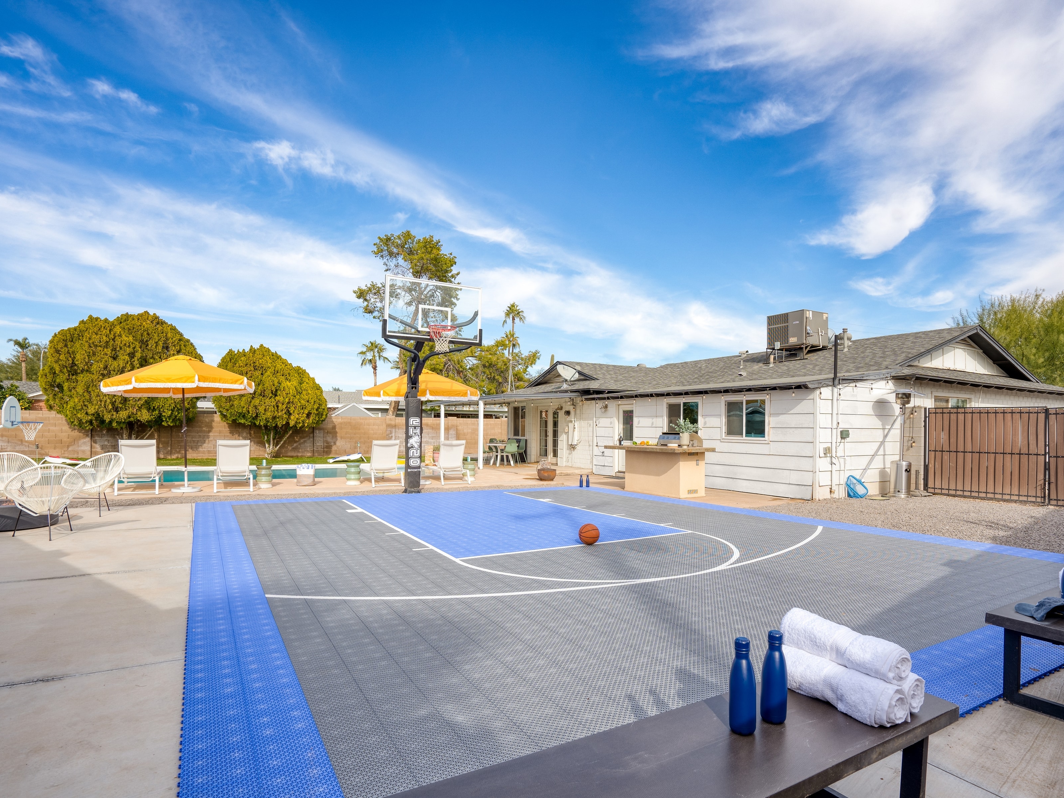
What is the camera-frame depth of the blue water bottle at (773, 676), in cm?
184.8
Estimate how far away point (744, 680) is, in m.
1.776
